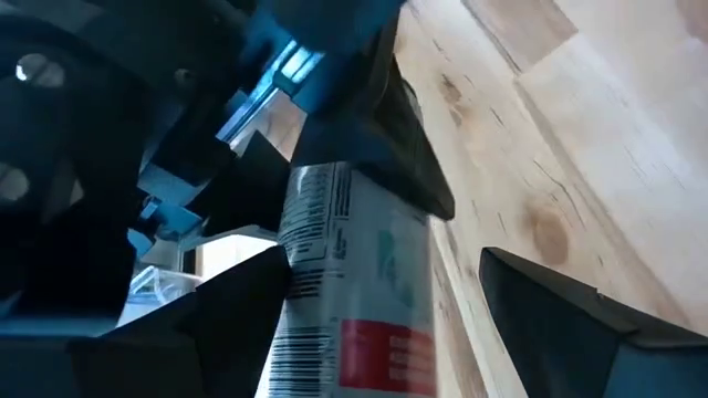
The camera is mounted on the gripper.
Distance and direction, both horizontal and vertical, from the gripper's aim to the white can located at <352, 349>, in cm? Reply in plain English. That's 1.1 cm to the left and 0.7 cm down.
